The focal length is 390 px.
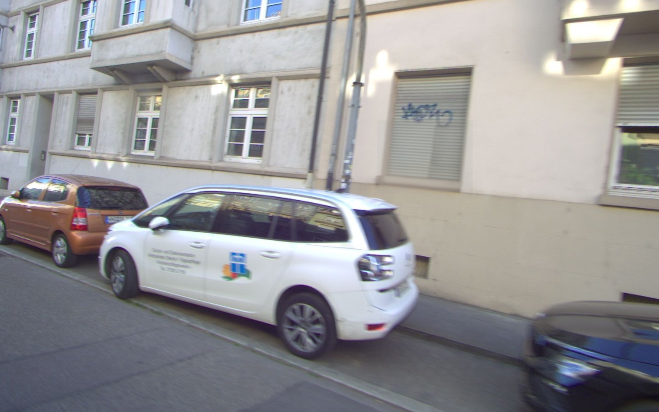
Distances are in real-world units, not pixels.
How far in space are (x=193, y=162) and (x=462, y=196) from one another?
674 cm

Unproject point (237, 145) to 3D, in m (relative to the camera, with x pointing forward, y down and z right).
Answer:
(11.40, -1.72, -2.74)

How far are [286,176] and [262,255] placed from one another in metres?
4.52

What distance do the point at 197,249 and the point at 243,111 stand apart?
573 cm

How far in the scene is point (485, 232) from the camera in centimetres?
658

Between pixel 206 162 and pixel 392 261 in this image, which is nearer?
pixel 392 261

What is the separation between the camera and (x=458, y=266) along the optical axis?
6.70 metres

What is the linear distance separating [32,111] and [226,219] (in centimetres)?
1456

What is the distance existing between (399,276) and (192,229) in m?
2.50

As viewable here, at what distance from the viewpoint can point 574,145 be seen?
6.08 m

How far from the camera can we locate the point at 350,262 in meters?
3.81

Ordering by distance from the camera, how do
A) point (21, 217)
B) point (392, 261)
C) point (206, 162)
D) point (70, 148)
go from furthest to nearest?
point (70, 148), point (206, 162), point (21, 217), point (392, 261)

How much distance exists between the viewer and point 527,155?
638 cm

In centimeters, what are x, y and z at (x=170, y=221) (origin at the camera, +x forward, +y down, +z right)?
(492, 19, -206)

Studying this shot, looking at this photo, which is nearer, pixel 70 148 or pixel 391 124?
pixel 391 124

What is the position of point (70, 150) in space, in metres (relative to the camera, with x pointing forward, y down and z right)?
(12.96, -1.84, -8.93)

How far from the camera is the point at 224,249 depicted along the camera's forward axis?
4.35m

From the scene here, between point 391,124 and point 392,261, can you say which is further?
point 391,124

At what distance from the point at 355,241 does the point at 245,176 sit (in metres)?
5.80

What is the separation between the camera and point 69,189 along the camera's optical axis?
6341 mm

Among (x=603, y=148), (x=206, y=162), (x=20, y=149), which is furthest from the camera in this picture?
(x=20, y=149)

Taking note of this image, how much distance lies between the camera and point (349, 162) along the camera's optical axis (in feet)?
24.0

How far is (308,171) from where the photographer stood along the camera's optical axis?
828 cm
